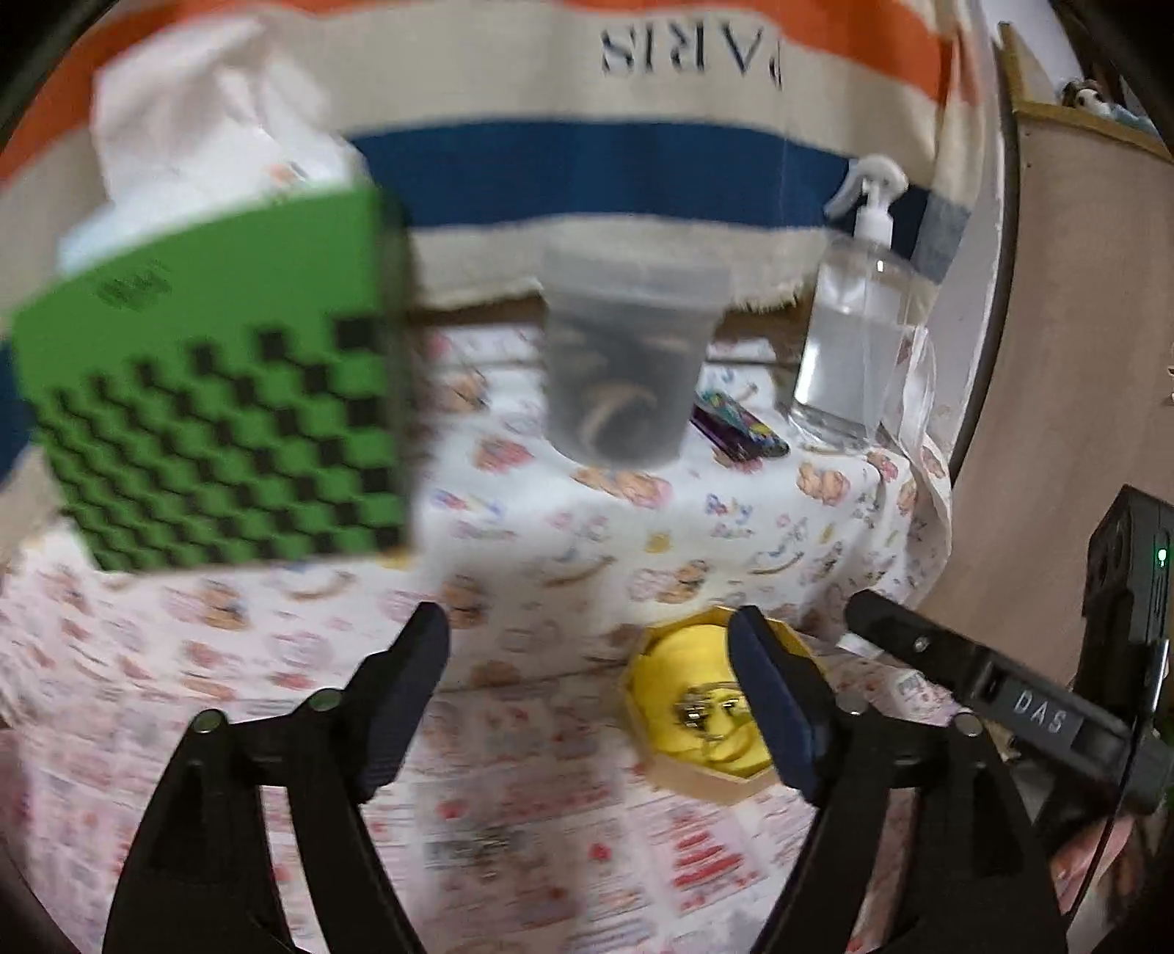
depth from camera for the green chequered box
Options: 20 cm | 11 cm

11 cm

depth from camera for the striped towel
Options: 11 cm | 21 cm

21 cm

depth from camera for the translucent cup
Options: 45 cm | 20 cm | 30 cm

20 cm

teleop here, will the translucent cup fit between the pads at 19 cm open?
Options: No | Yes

Yes

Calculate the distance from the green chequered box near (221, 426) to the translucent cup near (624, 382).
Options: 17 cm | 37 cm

17 cm

